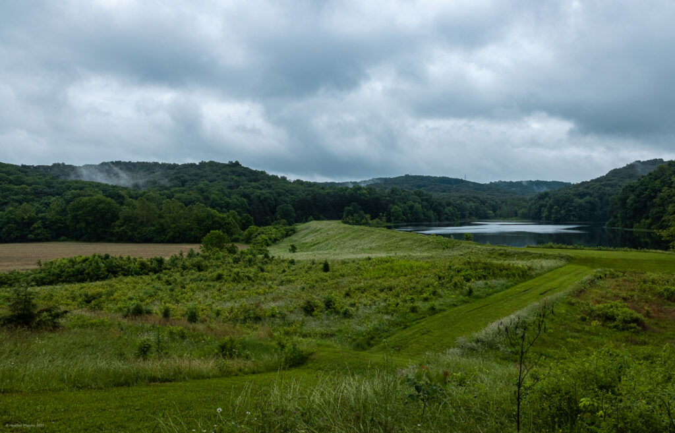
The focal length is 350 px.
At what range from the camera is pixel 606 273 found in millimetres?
23547

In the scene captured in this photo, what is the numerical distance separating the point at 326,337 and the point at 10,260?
63.9m

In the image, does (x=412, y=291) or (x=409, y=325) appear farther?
(x=412, y=291)

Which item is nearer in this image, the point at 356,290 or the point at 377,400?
the point at 377,400

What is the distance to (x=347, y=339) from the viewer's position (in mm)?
14023

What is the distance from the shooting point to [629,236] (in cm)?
7662

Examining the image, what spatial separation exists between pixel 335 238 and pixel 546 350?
187ft

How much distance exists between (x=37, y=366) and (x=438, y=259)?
31534 mm

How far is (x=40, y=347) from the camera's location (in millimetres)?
9602

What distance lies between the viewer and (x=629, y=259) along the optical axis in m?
28.9

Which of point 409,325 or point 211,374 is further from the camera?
point 409,325

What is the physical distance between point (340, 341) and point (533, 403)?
370 inches

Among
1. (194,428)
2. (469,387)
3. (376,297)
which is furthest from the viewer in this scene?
(376,297)

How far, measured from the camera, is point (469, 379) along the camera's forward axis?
661 centimetres

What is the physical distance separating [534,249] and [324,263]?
2163 cm

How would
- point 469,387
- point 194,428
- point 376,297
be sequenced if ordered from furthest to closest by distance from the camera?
1. point 376,297
2. point 469,387
3. point 194,428

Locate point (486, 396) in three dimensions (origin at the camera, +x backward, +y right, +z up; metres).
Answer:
(-5.45, 2.30, -2.77)

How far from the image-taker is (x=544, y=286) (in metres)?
21.5

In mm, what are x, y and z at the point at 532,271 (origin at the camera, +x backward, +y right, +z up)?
(-25875, 14241, -4000)

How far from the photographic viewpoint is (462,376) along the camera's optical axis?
6648 millimetres

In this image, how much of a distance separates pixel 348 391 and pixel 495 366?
5.96m

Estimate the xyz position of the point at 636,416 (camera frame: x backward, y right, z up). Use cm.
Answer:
(-394, 332, -223)

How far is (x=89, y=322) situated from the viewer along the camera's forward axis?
528 inches
